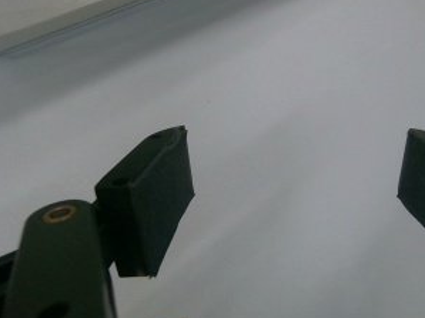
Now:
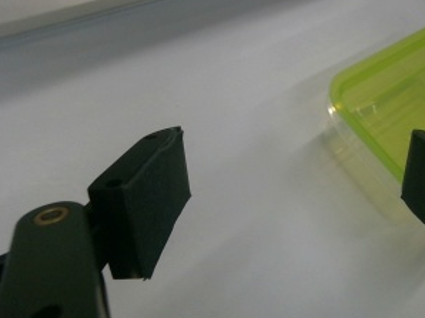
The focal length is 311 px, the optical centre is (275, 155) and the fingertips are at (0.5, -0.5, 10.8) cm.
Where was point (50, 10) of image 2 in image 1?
[73, 9]
